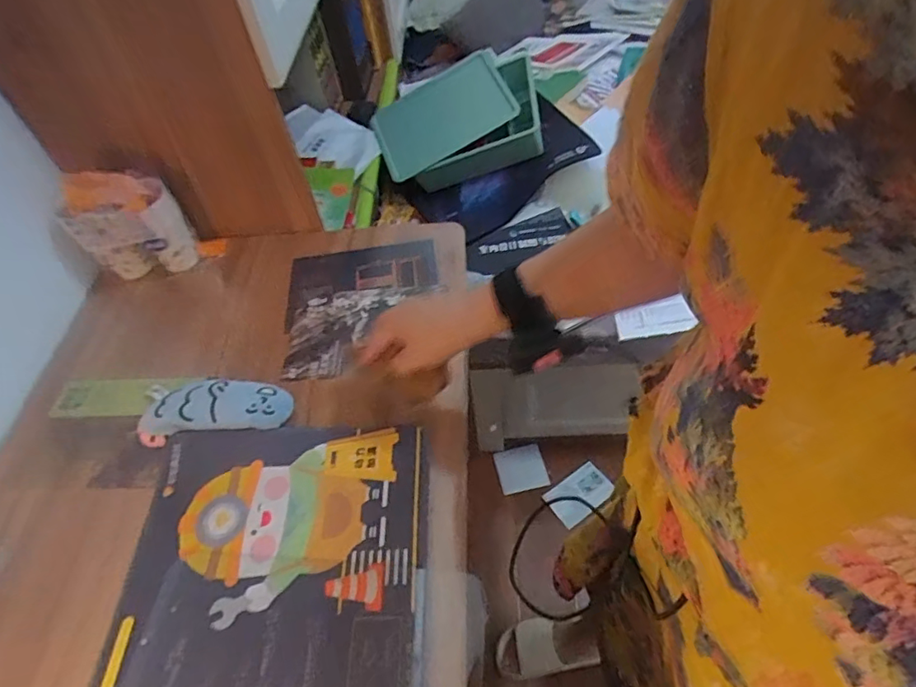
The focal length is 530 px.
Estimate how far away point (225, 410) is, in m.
0.584
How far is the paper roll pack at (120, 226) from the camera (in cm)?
70.8
